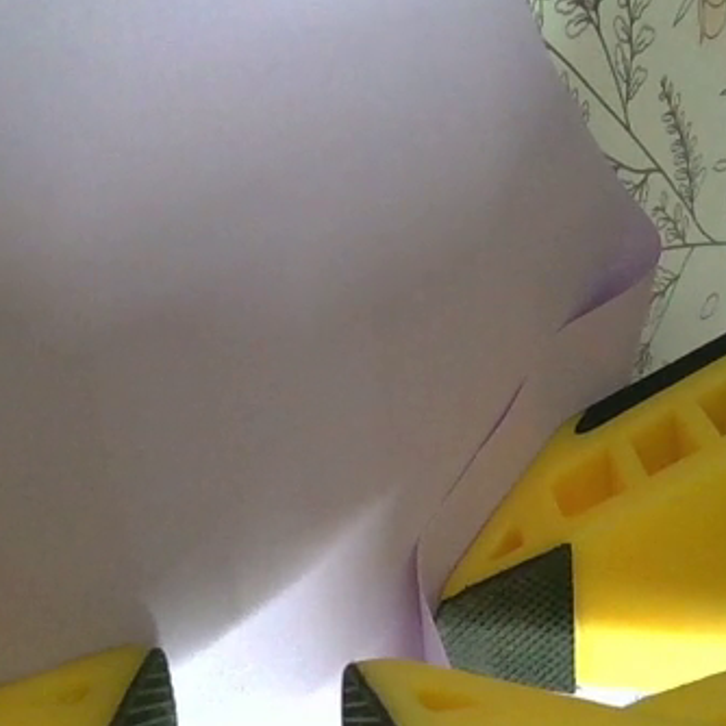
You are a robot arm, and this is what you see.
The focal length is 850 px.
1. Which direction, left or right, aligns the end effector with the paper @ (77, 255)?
Left!
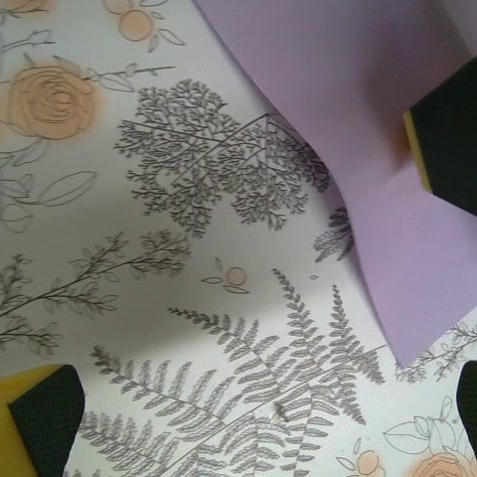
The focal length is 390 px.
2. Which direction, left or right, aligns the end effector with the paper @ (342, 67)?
Right!
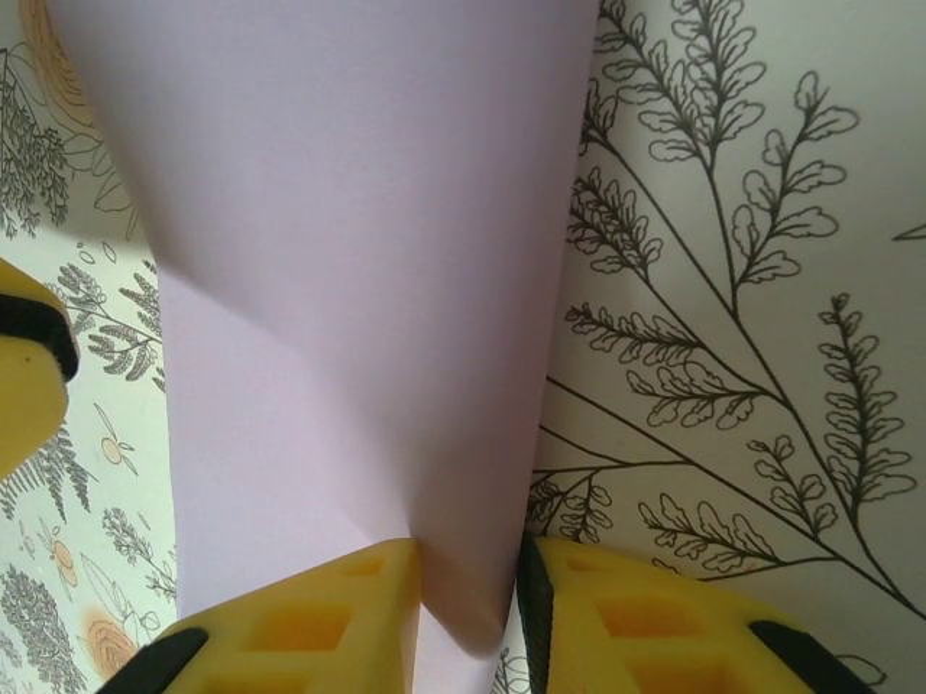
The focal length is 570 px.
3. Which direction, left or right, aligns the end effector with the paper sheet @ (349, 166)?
Left!
